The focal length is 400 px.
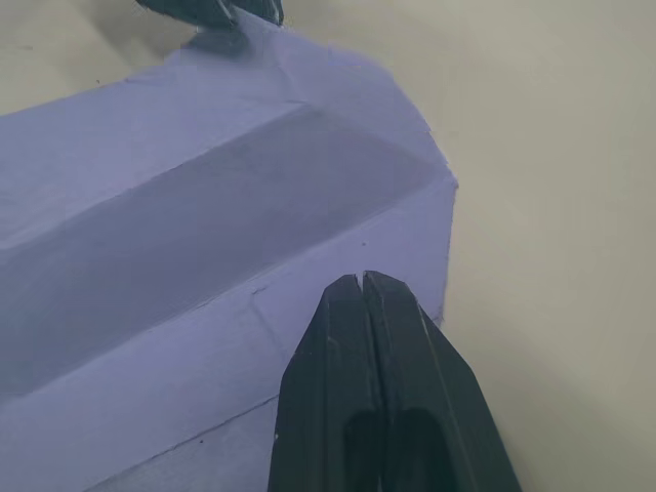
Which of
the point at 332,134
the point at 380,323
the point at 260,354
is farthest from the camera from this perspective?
the point at 332,134

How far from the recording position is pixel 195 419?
0.291ft

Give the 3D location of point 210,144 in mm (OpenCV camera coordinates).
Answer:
(-40, -33, 135)

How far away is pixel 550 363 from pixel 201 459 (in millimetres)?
81

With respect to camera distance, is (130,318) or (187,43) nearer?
(130,318)

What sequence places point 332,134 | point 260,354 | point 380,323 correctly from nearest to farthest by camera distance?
point 380,323, point 260,354, point 332,134

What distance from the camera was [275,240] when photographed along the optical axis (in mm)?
108

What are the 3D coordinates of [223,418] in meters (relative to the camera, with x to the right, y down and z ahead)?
(-0.023, 0.039, 0.089)

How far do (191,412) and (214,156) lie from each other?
0.260ft

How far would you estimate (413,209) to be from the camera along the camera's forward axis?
11.3 centimetres

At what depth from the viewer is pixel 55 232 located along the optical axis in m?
0.12

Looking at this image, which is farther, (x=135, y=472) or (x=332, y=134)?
(x=332, y=134)

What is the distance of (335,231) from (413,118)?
0.178ft

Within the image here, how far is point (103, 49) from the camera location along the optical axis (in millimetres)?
156

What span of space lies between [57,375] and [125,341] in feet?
0.05

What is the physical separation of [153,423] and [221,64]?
0.408 feet

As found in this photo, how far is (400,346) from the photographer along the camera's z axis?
65mm

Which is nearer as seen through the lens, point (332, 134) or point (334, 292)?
point (334, 292)

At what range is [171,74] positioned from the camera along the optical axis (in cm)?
14.9

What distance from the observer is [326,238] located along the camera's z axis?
0.354 feet

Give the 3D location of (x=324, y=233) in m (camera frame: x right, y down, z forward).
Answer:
(-0.001, -0.003, 0.109)

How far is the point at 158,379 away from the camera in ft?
0.30

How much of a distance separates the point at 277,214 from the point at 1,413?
0.254 feet
